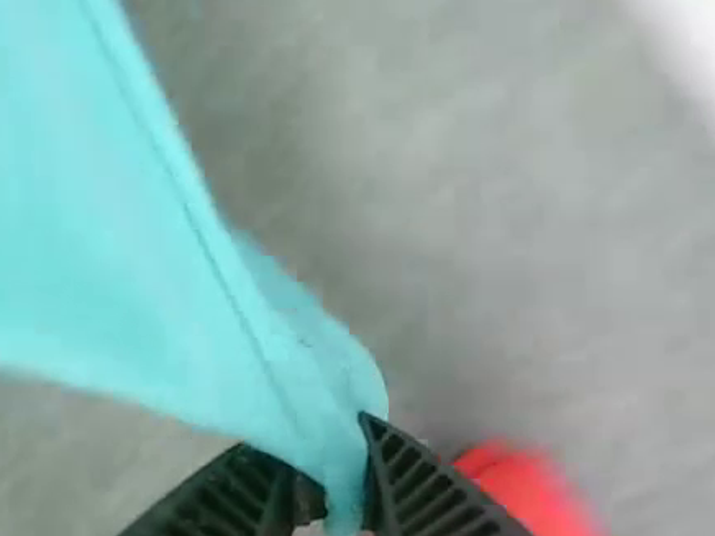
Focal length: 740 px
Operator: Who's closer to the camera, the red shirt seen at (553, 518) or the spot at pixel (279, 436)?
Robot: spot at pixel (279, 436)
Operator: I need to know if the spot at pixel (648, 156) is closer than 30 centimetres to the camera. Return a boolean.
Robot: False
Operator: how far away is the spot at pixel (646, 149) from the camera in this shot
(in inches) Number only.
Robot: 16.1
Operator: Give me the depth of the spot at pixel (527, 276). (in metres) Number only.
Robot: 0.367
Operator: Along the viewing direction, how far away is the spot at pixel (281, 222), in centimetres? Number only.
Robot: 31.5
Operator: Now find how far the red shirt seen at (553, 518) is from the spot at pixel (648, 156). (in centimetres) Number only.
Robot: 21.0
